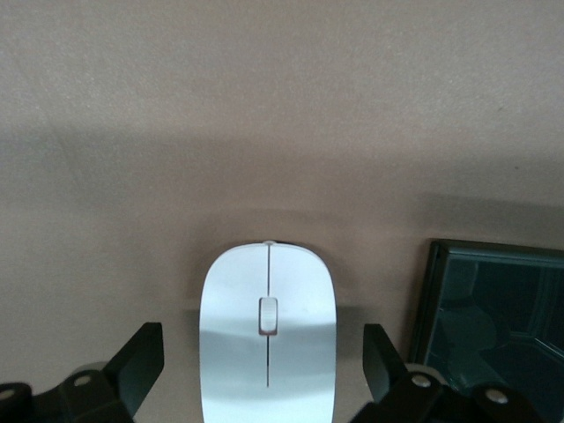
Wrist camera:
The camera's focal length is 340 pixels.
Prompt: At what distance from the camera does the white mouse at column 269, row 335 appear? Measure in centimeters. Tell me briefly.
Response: Somewhere near 13.3 cm.

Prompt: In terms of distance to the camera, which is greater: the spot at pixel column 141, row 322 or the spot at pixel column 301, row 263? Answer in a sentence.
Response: The more distant is the spot at pixel column 141, row 322.

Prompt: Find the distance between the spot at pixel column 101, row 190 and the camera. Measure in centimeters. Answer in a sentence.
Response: It's roughly 14.3 cm from the lens.

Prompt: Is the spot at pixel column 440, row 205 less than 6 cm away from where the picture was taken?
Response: no

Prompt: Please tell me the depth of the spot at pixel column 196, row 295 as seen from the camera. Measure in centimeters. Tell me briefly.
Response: Looks like 15.4 cm.

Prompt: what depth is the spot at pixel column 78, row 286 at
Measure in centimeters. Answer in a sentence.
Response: Its depth is about 15.2 cm.

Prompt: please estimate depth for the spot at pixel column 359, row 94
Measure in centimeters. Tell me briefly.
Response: Approximately 13.5 cm.

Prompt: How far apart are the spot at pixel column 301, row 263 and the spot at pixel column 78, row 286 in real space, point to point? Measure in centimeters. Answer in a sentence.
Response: That's roughly 10.2 cm.

